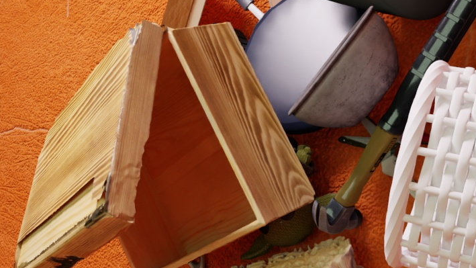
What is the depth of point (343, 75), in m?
0.64
